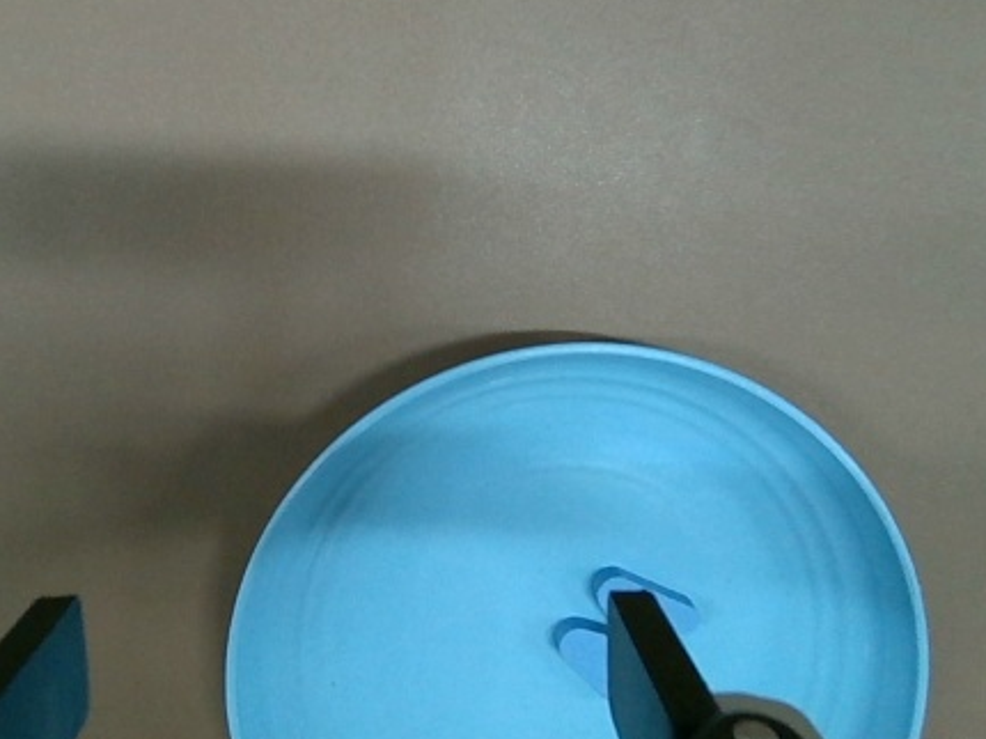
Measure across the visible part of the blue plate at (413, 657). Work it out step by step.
Actual span ≈ 18.6 cm
Edges: (229, 645), (895, 525)
Apparent span = √((895 − 229)² + (645 − 525)²) = 677 px
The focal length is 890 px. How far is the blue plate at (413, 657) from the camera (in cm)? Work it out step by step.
Depth = focal length × actual span / apparent span = 890 × 18.6 / 677 = 24.5 cm
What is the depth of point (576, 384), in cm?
25.1
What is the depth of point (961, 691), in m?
0.274
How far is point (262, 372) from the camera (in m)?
0.262
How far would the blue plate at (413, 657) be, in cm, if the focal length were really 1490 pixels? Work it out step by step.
Depth = focal length × actual span / apparent span = 1490 × 18.6 / 677 = 40.9 cm
